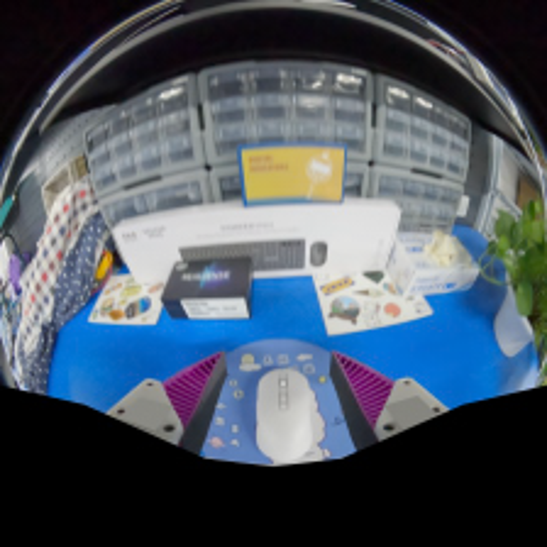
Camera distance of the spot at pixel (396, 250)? 35 cm.
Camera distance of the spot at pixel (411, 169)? 31 cm.
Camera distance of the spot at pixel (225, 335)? 31 cm.
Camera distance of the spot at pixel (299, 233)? 34 cm.
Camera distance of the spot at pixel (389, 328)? 29 cm.
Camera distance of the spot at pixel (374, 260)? 37 cm.
